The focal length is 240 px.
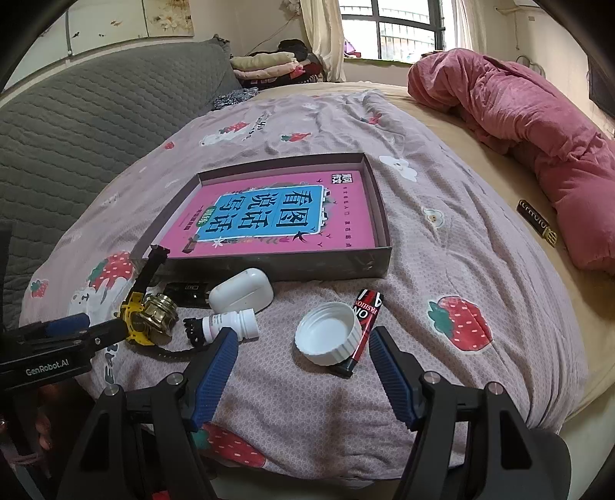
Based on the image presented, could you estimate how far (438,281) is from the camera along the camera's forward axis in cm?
20.3

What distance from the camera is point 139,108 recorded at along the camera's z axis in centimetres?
62.0

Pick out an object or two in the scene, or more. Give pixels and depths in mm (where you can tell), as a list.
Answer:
- white earbud case (242,294): 202 mm
- shallow grey box (288,269): 215 mm
- grey quilted headboard (77,127)
- red-black tube (365,327)
- small white bottle (231,323)
- brass fitting (160,310): 197 mm

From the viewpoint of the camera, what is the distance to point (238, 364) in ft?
0.58

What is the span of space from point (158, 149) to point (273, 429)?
0.87 m

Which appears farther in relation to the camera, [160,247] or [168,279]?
[168,279]

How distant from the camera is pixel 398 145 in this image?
0.43 meters

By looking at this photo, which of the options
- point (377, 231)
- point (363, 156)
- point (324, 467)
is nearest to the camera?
point (324, 467)

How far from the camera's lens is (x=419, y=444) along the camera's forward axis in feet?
0.15

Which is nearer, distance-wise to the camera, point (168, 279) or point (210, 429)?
point (210, 429)

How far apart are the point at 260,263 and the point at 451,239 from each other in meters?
0.22

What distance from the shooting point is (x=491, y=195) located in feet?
0.97

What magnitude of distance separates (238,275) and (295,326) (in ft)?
0.22

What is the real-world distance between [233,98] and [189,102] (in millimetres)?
310

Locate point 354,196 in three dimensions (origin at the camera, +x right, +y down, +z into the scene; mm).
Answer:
(65, -96, 298)

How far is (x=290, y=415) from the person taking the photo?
0.494ft

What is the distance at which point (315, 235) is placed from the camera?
25.7cm

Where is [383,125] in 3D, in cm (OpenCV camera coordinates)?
(19.9, -37.0, 50.1)
